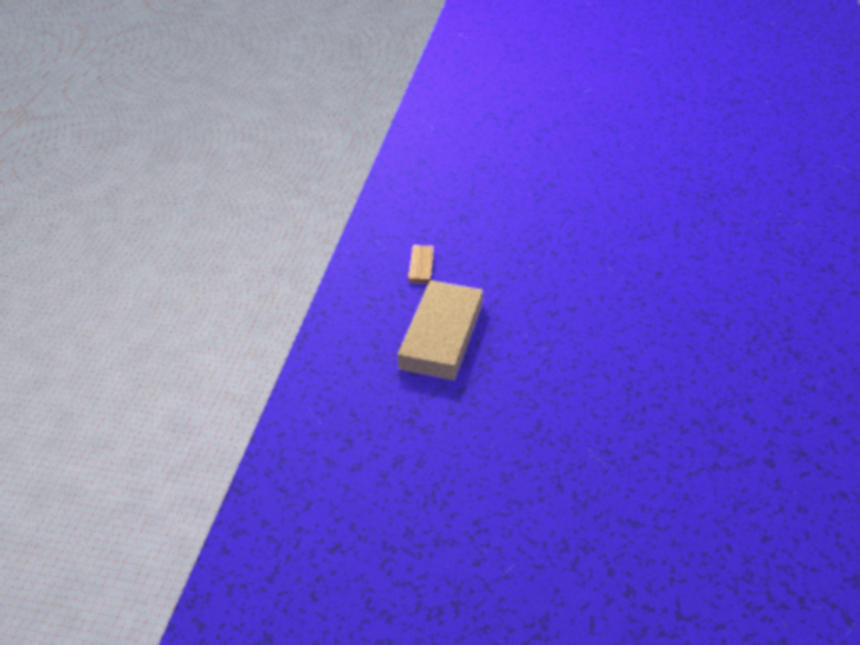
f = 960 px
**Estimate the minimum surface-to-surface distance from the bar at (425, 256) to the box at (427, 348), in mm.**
21

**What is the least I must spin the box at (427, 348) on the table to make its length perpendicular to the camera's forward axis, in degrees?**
74

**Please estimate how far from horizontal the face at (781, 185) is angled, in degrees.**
0

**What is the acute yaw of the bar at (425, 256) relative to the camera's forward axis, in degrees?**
4

